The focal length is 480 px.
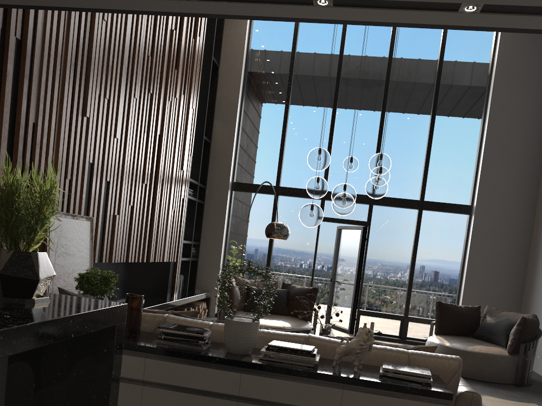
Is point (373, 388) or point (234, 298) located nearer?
point (373, 388)

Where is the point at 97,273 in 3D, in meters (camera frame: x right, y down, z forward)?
(-1.11, 0.45, 3.02)

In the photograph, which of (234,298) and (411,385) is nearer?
(411,385)

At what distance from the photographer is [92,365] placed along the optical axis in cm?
118

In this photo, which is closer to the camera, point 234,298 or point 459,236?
point 234,298

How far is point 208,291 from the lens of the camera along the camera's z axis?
8564mm

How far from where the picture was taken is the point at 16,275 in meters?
1.05

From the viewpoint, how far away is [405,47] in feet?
29.2

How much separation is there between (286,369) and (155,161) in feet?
13.5

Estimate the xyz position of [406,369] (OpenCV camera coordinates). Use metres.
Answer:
(0.78, 0.94, 2.61)

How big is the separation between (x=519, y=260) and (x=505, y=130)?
7.10ft

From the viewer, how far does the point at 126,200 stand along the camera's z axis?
5405mm

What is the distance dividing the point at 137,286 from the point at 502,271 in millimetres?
5932

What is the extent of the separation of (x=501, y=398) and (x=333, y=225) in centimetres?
2095

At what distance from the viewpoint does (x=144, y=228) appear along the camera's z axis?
587 centimetres

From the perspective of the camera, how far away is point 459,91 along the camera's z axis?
341 inches

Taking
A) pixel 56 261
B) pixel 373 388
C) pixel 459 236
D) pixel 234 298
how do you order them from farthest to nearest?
pixel 459 236, pixel 234 298, pixel 56 261, pixel 373 388

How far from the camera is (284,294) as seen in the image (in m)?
6.94

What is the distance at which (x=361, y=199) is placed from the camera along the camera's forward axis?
859 cm

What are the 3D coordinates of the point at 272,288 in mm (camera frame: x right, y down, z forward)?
(10, 509, 2815)

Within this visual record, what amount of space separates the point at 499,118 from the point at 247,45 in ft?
15.0

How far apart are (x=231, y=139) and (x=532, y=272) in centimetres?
557

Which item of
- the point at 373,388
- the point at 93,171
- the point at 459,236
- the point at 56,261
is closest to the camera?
the point at 373,388
